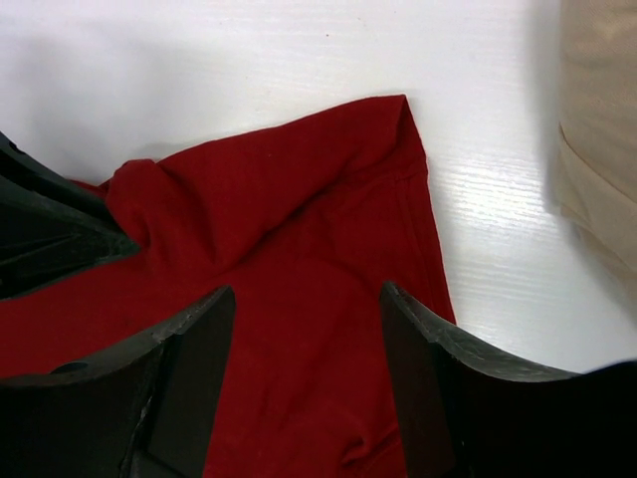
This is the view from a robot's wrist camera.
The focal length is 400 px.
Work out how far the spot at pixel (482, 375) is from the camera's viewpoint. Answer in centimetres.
That's 6.4 cm.
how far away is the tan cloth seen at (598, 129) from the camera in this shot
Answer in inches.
It's about 6.8 in away.
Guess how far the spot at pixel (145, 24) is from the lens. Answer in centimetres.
The depth is 26.0 cm.
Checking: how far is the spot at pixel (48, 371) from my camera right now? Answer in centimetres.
32.4 cm or so.
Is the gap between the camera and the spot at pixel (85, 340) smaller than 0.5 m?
yes
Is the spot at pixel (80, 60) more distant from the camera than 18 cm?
yes
